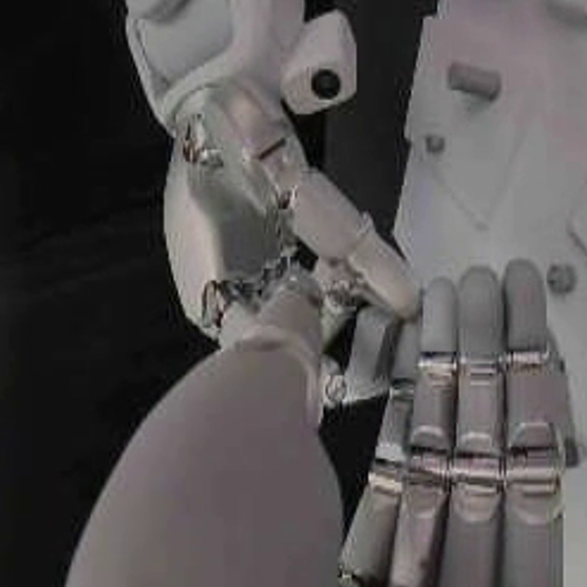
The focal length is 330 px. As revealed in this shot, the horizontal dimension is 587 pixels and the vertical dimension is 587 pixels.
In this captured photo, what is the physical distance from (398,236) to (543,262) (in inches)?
9.82

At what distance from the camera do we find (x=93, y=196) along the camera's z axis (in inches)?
52.77

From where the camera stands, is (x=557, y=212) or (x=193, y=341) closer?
(x=557, y=212)

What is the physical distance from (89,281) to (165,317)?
0.429 metres

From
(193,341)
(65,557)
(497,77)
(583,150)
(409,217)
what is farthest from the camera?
(193,341)

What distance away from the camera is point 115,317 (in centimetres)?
100.7

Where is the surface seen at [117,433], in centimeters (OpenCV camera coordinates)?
(-45.9, 26.3, 74.4)

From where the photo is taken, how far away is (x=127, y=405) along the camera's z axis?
0.795m

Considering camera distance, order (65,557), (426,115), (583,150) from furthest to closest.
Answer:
(65,557) → (426,115) → (583,150)

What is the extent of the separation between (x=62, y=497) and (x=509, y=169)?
0.965 metres

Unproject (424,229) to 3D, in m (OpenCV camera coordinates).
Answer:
(0.141, -0.061, 0.348)

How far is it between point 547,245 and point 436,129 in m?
0.141

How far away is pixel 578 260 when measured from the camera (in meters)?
0.151

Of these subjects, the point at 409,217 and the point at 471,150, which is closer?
the point at 471,150

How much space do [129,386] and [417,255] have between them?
0.790 meters

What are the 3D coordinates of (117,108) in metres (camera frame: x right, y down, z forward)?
(-0.681, -0.612, 1.161)

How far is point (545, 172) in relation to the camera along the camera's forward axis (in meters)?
0.172

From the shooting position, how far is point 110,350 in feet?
3.014

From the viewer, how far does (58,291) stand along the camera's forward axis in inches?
44.67

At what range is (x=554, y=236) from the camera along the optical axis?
169mm

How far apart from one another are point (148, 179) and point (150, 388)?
837 mm

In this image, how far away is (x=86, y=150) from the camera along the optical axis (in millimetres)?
1221

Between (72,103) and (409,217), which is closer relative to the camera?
(409,217)
